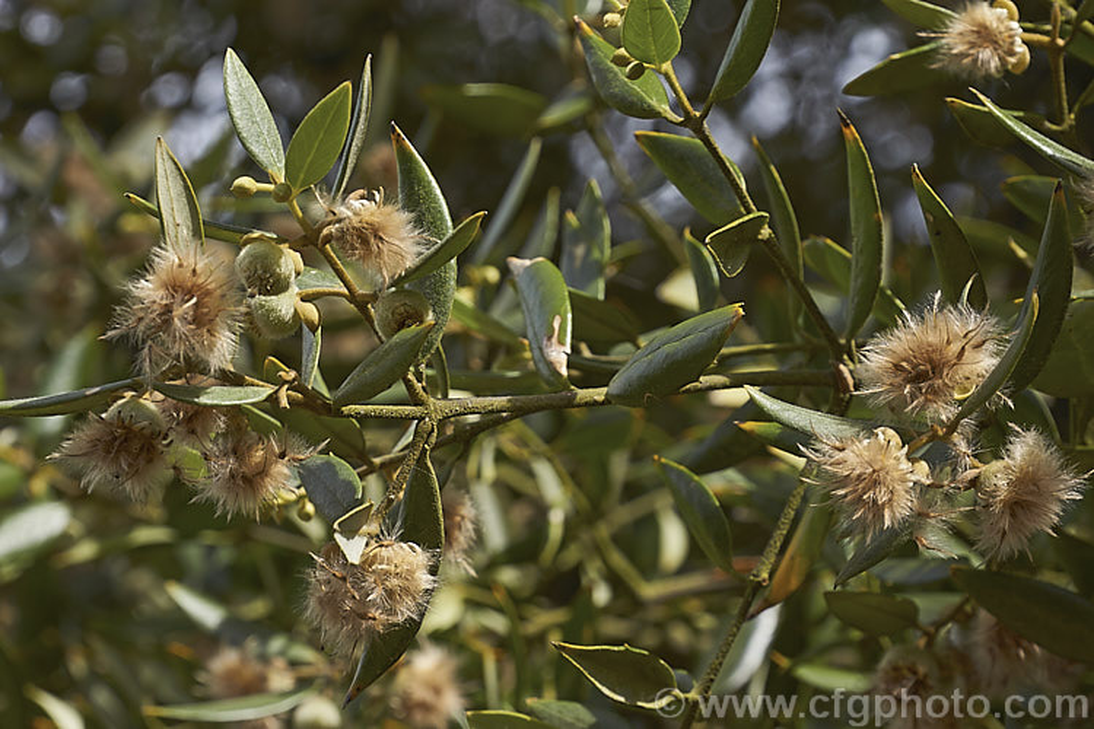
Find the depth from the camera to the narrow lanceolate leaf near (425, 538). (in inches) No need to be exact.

Roughly 11 inches.

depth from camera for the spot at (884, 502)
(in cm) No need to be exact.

The camera is 27 centimeters from the spot at (884, 502).

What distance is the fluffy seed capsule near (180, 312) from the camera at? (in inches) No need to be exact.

Approximately 11 inches.

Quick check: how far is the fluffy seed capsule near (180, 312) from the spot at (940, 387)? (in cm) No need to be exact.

Estimated: 14 centimeters.

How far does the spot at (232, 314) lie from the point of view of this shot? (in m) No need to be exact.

The camera is 0.28 meters from the spot at (232, 314).

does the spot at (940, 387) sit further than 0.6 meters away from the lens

no

